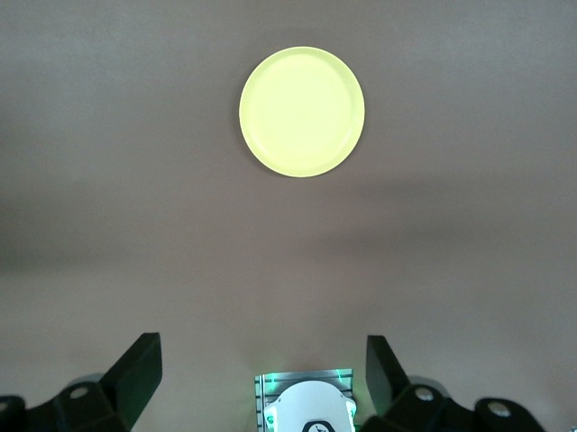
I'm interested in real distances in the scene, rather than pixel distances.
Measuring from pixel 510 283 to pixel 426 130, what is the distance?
1.079 ft

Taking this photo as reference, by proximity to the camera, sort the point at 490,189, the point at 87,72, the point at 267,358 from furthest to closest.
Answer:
the point at 267,358 > the point at 490,189 > the point at 87,72

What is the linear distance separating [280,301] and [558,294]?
0.52 m

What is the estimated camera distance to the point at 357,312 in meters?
0.63

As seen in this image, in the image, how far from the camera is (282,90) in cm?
51.0

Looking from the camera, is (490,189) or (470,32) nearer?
(470,32)

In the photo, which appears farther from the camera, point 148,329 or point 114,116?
point 148,329

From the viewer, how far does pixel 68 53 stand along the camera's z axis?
478mm

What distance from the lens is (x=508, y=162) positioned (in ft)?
1.86

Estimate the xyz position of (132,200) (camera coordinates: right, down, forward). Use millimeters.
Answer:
(-247, -27, 544)

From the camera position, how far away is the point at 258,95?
1.671ft

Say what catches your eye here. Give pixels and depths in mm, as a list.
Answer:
- yellow plate [302, 112]: 522 mm

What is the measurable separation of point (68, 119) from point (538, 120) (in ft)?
2.36

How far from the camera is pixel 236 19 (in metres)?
0.48

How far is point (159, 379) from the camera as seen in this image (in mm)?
148

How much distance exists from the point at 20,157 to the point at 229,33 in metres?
0.36

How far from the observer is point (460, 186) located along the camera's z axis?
0.57 metres

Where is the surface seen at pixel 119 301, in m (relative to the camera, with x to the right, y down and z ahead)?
(-0.293, 0.145, 0.593)
